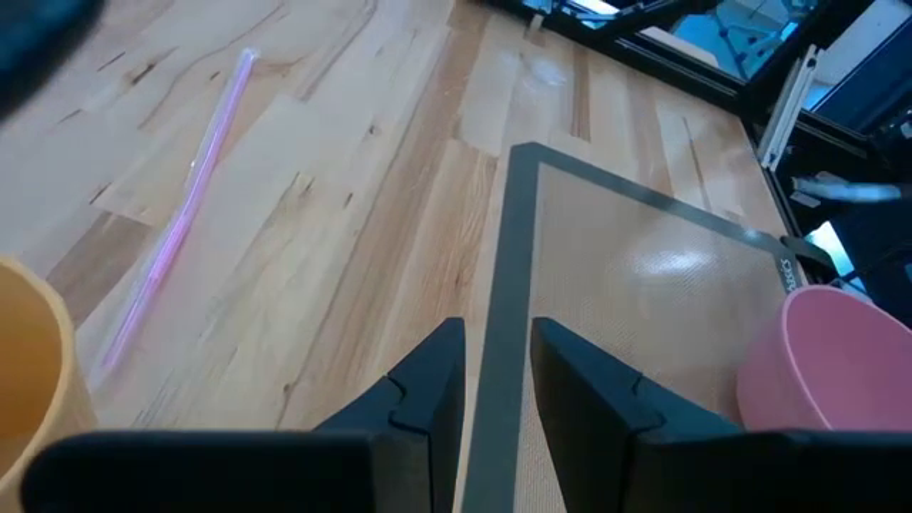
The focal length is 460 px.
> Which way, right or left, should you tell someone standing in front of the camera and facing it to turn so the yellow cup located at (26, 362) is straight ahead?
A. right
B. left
A
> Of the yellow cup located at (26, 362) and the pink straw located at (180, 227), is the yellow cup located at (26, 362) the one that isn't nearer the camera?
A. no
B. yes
A
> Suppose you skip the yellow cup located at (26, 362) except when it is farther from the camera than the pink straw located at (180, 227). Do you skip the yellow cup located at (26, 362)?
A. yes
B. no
A
